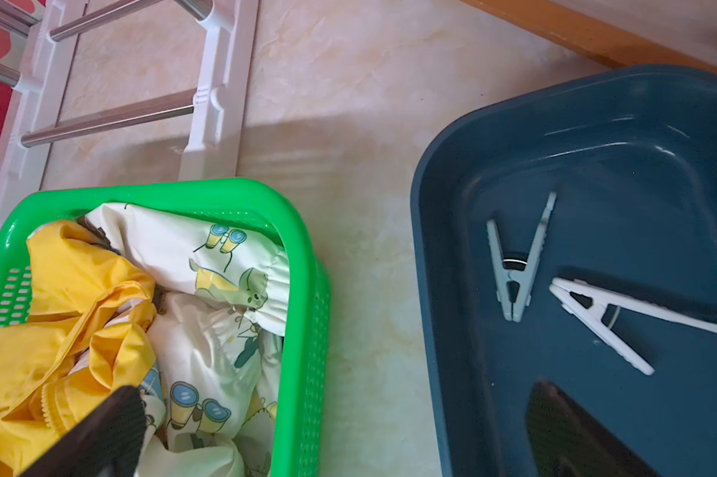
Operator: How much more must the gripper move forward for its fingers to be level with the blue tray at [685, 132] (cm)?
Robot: 15.0 cm
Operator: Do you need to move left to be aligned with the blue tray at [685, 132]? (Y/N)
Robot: N
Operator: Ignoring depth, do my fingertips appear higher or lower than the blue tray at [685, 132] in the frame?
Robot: lower
